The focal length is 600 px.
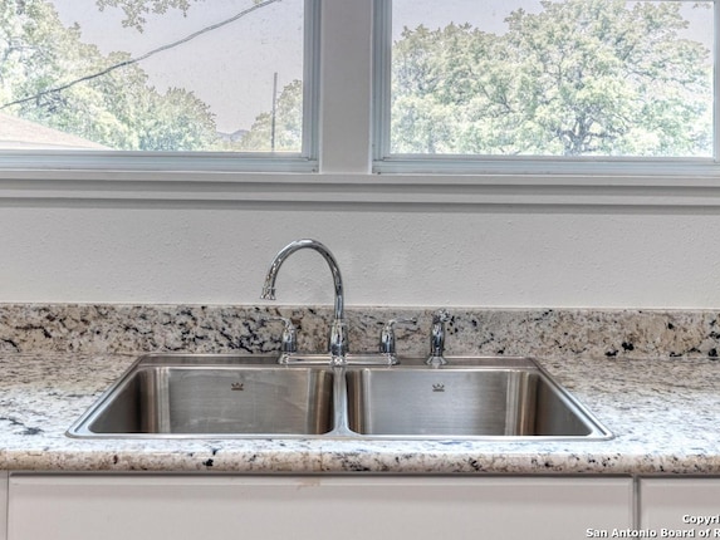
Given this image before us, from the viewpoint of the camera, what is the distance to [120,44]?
152 cm

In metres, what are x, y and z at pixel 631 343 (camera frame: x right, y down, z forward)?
(0.63, 0.17, 1.39)

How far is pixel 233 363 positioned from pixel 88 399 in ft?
1.20

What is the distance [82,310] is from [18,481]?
663mm

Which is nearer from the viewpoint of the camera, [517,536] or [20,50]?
[517,536]

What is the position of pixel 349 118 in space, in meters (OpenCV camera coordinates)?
(-0.02, -0.36, 1.43)

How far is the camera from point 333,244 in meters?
1.43

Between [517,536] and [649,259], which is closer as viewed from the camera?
[517,536]

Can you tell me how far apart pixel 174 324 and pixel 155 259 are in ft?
0.54

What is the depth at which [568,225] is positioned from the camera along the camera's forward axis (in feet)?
4.66

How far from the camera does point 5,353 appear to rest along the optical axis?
1390 mm

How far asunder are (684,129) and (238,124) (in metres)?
1.14

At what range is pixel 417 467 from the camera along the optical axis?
776 mm

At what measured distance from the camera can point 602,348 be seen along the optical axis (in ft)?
4.55

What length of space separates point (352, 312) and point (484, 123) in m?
0.59

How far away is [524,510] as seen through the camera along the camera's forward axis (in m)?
0.79

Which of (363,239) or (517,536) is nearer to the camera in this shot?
(517,536)

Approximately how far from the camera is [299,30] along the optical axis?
5.02 ft

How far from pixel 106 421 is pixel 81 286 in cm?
52

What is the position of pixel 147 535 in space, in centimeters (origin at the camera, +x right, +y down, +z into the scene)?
(-28, 35, 79)

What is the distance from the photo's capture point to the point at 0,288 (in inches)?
56.6
